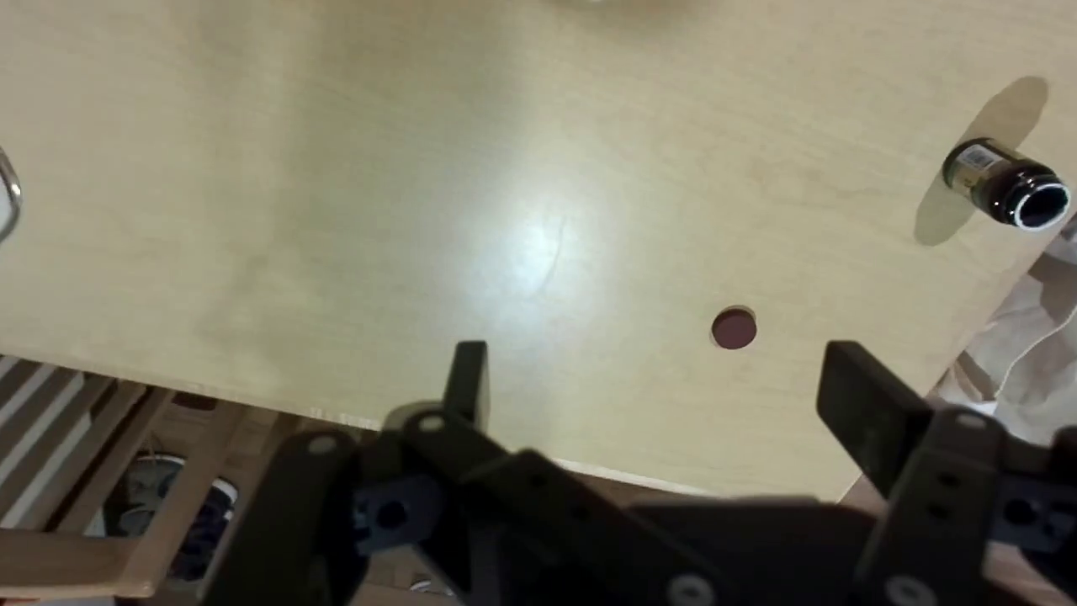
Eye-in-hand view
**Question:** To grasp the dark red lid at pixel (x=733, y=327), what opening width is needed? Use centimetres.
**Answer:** ~4.3 centimetres

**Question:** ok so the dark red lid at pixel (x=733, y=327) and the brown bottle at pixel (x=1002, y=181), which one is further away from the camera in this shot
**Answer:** The dark red lid

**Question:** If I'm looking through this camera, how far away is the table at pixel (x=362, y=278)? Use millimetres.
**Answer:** ~565 millimetres

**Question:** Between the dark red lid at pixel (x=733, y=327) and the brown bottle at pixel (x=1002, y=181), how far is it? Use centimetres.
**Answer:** ~23.4 centimetres

